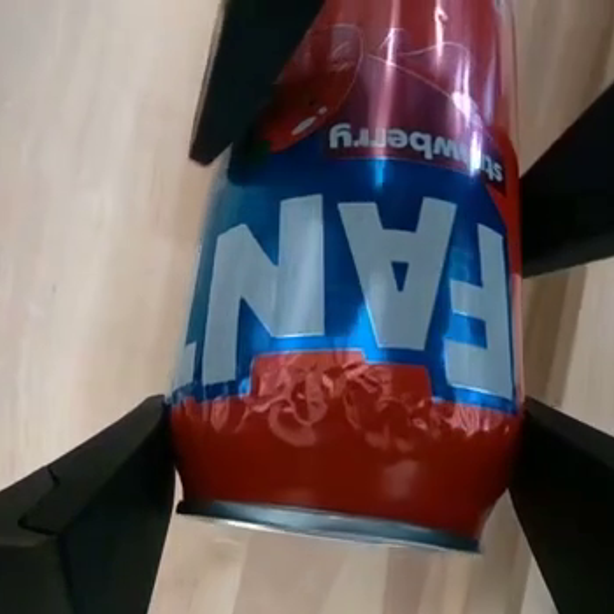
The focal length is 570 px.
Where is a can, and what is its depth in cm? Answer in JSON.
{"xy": [346, 395], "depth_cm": 8.0}
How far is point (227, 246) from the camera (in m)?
0.09
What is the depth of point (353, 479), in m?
0.08
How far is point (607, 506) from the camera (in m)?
0.07
